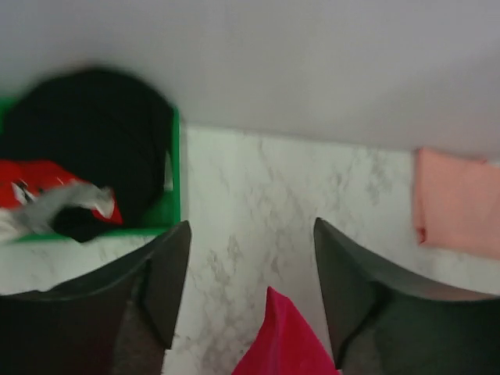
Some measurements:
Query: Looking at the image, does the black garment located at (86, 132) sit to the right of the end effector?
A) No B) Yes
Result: A) No
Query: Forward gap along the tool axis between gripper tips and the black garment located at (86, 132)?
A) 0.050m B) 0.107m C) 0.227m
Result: C) 0.227m
